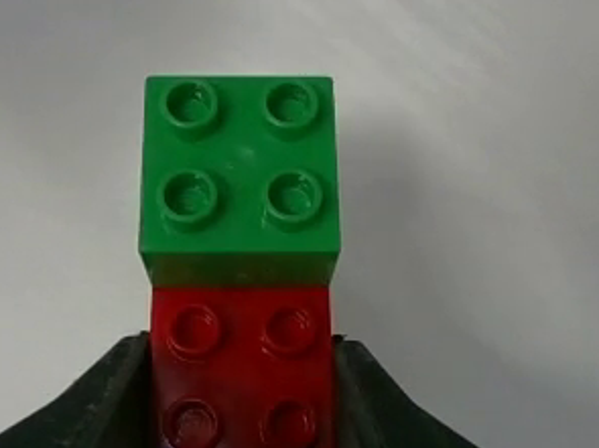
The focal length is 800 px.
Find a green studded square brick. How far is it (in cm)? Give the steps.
Pixel: (240, 151)
Endpoints: (239, 78), (239, 284)
Size in the image = 284 − 78 = 206 px
Real size ≈ 3.5 cm
Distance from the camera = focal length × real size / size in the image = 800 × 3.5 / 206 = 13.6 cm
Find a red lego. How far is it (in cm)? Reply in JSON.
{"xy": [240, 355], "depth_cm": 13.7}
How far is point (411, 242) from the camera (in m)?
0.208
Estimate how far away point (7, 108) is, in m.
0.222
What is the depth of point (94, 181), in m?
0.220
